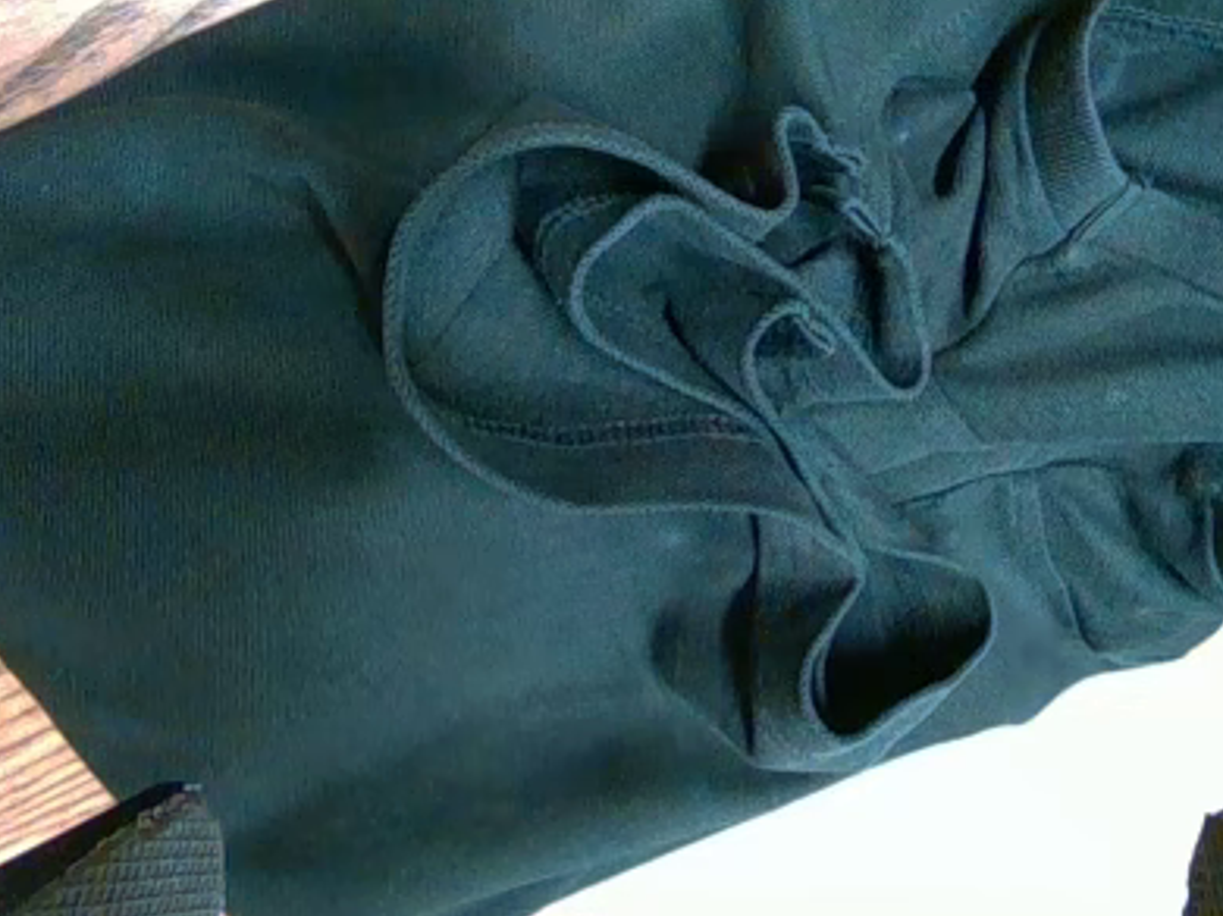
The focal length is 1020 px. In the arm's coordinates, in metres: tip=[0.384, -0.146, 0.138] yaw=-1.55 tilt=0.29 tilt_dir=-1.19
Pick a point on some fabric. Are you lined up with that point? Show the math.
Fabric: at (669, 356)
Spot straight below the gripper: (544, 440)
Gap right in the picture ≈ 0.026 m
Gap up in the picture ≈ 0.016 m
Picture right, in the arm's axes = (cos(yaw), sin(yaw)) = (cos(-1.55), sin(-1.55)) = (0.021, -1.000)
Picture up, in the arm's axes = (-sin(yaw), cos(yaw)) = (1.000, 0.021)
Move = gap right × picture right + gap up × picture up = 0.026 × (0.021, -1.000) + 0.016 × (1.000, 0.021) = (0.017, -0.026) m
New position = tip + move = (0.384, -0.146) + (0.017, -0.026) = (0.401, -0.172) m
Length of the move = √(0.017² + (-0.026)²) = 0.031 m
Lined up (within 0.02 m)? 0.031 ≥ 0.02, so no
